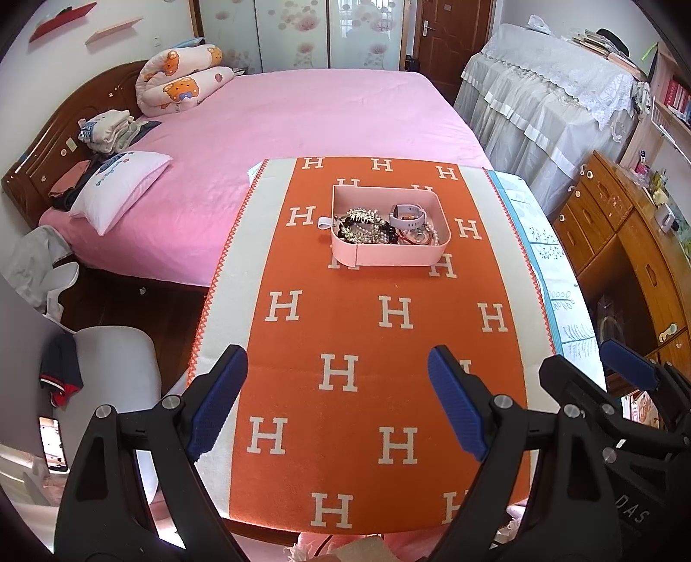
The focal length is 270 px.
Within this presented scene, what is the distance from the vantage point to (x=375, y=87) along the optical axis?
4.147ft

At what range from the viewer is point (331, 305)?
35.3 cm

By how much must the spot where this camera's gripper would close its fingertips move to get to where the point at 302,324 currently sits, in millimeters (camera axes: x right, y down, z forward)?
(-48, 33, 208)

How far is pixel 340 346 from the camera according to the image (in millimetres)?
320

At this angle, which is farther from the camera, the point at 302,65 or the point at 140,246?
the point at 302,65

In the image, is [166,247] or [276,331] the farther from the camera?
[166,247]

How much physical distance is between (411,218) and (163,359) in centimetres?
113.2

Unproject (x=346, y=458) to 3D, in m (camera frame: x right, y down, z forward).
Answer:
(0.008, 0.206, 0.242)

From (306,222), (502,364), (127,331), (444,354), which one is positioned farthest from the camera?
(127,331)

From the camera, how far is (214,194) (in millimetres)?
697

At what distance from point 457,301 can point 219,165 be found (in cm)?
83.0

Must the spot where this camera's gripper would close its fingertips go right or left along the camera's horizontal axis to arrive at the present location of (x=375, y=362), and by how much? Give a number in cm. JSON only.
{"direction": "right", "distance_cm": 4.4}

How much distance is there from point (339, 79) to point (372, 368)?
170.5cm

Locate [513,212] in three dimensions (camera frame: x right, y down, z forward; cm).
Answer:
(37.1, -12.8, 46.9)

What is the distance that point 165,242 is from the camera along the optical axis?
2.176 ft

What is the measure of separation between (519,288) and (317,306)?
32.4cm

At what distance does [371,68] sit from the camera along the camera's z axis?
205.4 centimetres

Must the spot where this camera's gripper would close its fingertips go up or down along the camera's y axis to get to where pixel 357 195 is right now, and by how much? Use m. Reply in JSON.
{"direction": "up", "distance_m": 0.163}

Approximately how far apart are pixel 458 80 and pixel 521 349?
3.513 meters

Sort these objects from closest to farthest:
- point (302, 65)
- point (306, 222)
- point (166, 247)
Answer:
point (306, 222) < point (166, 247) < point (302, 65)

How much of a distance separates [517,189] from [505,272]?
0.287 metres

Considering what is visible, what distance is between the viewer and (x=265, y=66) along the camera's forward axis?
80.54 inches

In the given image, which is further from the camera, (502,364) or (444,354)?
(502,364)

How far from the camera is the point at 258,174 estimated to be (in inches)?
20.85

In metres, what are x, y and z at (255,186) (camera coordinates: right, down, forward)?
(-0.172, -0.175, 0.505)

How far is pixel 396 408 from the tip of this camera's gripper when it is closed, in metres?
0.201

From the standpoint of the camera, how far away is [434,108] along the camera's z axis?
107.9 cm
